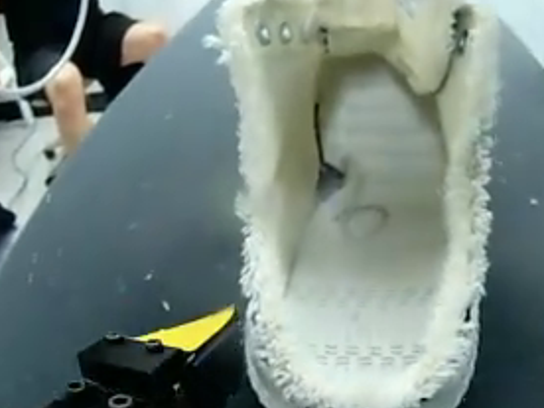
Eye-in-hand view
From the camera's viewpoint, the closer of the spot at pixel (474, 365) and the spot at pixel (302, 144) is the spot at pixel (474, 365).
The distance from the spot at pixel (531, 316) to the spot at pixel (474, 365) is 0.035 m.
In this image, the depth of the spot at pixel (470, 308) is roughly 0.098 m.
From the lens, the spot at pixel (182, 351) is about 0.089 m away.
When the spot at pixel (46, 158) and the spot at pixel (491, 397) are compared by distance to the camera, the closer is the spot at pixel (491, 397).
